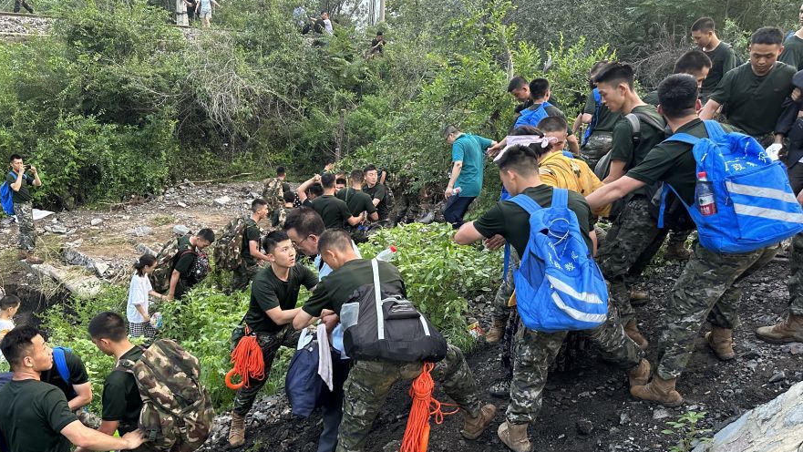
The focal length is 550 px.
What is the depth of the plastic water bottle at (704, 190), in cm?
308.8
